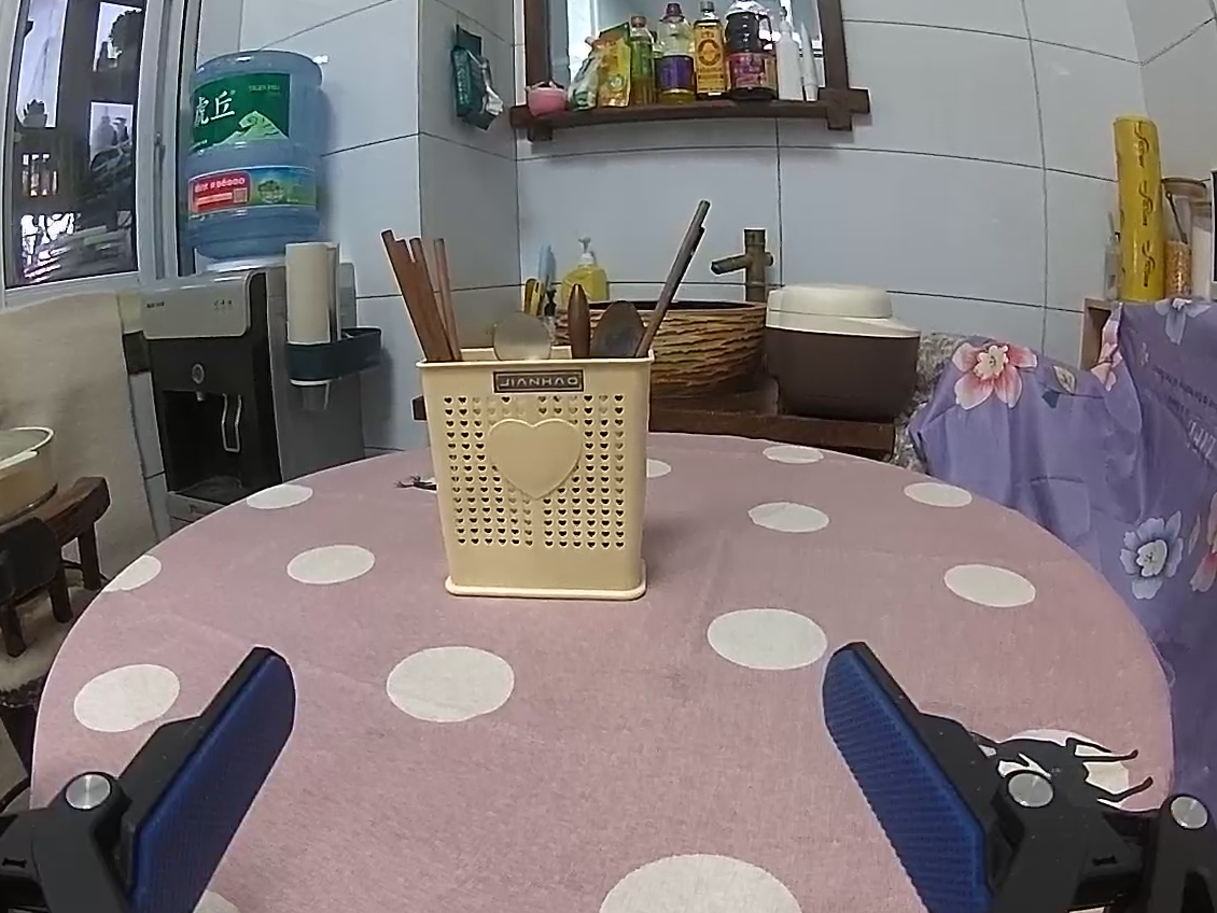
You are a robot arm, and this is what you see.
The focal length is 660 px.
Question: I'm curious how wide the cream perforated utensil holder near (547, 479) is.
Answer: About 13.1 centimetres

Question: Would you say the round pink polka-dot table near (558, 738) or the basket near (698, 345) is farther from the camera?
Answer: The basket

